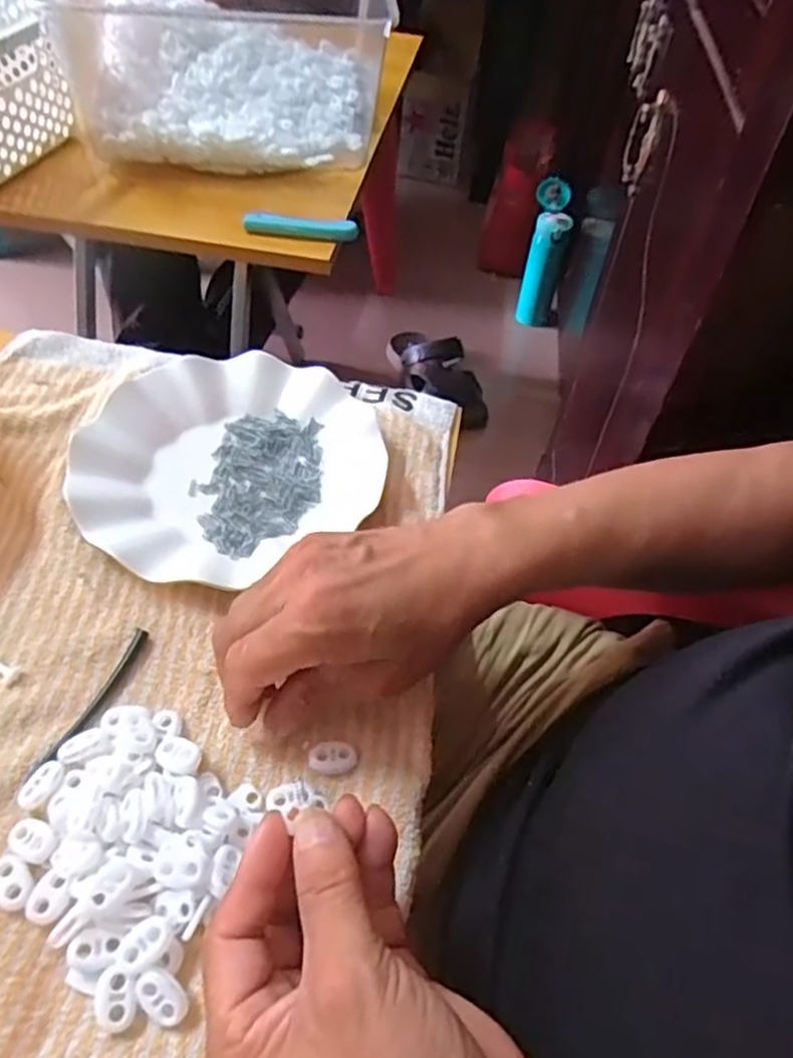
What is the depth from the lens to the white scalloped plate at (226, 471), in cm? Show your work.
Edge pixels: (66, 471), (387, 471)
Real size across the view ≈ 19.8 cm
Size in the image = 387 − 66 = 321 px
Focal length ≈ 720 px
Distance from the camera = focal length × real size ÷ size in the image = 720 × 19.8 ÷ 321 = 44.4 cm
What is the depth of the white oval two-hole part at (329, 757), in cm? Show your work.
Edge pixels: (307, 759), (358, 759)
Real size across the view ≈ 2.4 cm
Size in the image = 358 − 307 = 51 px
Distance from the camera = focal length × real size ÷ size in the image = 720 × 2.4 ÷ 51 = 33.9 cm
